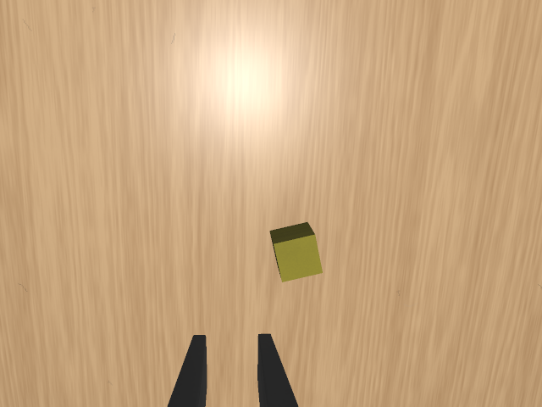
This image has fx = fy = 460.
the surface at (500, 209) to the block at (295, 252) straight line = 12 cm.
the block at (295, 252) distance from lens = 22 cm.
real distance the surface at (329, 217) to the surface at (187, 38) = 11 cm.
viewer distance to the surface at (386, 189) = 24 cm.
